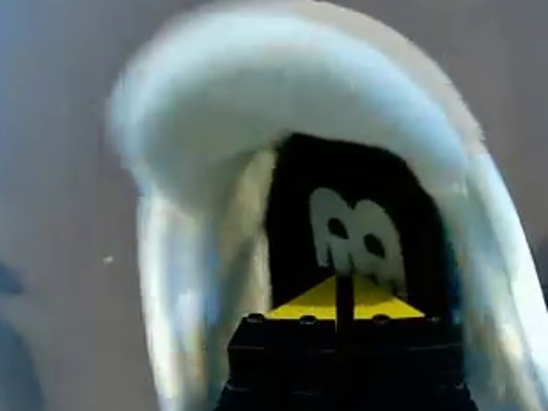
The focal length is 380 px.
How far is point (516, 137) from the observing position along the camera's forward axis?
0.14 m

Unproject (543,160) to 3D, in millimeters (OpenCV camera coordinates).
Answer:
(117, -15, 132)

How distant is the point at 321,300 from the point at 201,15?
0.16 meters

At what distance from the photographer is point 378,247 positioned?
11.4 centimetres

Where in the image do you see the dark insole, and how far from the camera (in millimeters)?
(353,218), 116 millimeters

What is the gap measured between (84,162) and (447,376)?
0.646ft

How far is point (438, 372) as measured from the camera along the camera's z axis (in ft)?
0.24

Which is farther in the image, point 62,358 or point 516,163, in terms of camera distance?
point 62,358

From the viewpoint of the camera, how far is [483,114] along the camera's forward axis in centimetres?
14.1

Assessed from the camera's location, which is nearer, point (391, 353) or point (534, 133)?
point (391, 353)

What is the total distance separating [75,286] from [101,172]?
66 mm

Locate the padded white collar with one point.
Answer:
(263,55)

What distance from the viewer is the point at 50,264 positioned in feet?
0.64

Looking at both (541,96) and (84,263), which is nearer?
(541,96)

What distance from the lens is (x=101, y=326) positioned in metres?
0.18

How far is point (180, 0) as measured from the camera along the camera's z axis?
0.18 m

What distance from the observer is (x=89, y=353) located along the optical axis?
0.607 feet

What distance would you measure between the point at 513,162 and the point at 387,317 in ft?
0.32

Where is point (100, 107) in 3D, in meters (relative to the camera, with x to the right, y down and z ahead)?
(-0.101, -0.050, 0.192)
